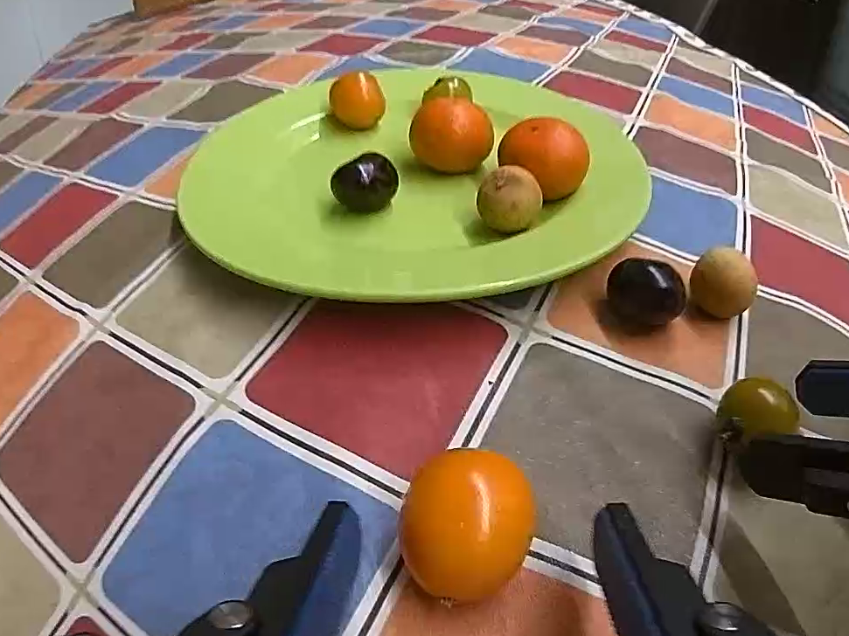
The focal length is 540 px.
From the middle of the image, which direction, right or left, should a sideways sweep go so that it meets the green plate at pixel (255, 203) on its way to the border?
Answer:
left
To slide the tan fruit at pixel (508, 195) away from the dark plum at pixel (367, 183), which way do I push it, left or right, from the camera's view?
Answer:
right
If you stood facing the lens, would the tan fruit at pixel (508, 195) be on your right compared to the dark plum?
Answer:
no
